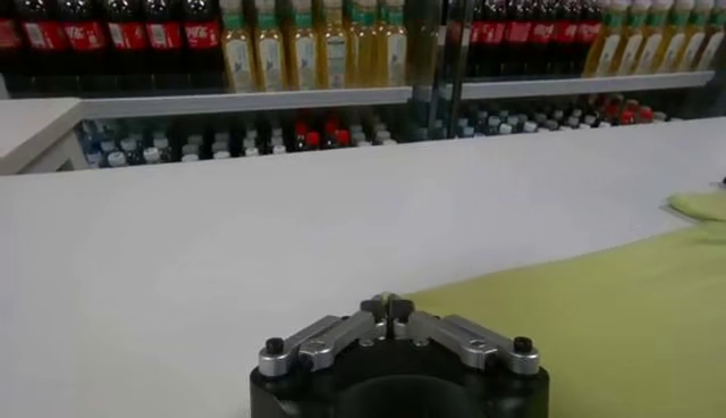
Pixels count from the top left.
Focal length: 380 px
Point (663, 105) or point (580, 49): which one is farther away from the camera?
point (663, 105)
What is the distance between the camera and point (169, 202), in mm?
315
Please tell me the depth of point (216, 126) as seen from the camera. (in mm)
1037
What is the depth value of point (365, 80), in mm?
901
